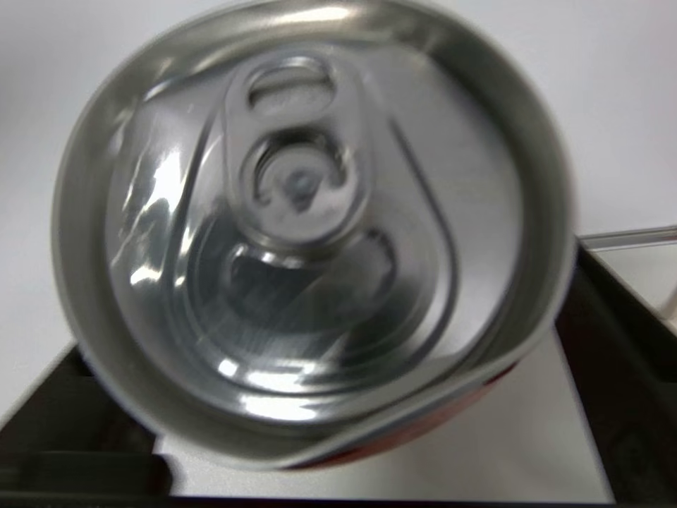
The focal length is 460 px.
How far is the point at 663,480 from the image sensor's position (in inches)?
2.83

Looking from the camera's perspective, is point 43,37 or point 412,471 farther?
point 43,37

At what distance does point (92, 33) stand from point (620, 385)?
295 millimetres

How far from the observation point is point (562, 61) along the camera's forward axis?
23.5 cm

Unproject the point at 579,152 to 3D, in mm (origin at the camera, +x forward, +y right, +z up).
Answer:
(217, 113, 48)

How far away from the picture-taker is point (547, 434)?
0.18 metres

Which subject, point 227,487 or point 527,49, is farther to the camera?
point 527,49

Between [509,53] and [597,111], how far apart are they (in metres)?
0.05

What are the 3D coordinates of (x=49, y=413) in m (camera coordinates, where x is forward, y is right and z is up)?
(0.069, -0.045, -0.025)

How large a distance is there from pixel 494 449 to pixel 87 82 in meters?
0.27

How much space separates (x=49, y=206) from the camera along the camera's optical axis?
0.22 meters

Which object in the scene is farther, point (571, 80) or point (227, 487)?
point (571, 80)

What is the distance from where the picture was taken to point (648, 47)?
236 mm

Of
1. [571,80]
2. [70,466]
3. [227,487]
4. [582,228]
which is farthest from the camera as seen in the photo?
[571,80]

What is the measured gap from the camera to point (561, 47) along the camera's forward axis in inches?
9.36

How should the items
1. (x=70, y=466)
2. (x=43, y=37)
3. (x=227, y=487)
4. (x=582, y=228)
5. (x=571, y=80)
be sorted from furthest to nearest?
(x=43, y=37) → (x=571, y=80) → (x=582, y=228) → (x=227, y=487) → (x=70, y=466)

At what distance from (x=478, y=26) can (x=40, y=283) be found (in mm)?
253

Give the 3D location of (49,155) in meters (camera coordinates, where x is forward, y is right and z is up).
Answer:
(0.228, -0.148, 0.050)

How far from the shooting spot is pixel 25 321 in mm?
200

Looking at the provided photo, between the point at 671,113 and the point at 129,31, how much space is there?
0.935 feet

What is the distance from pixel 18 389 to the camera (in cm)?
19.0

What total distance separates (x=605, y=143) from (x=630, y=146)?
0.01 metres

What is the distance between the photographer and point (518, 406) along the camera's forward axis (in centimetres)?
18.3
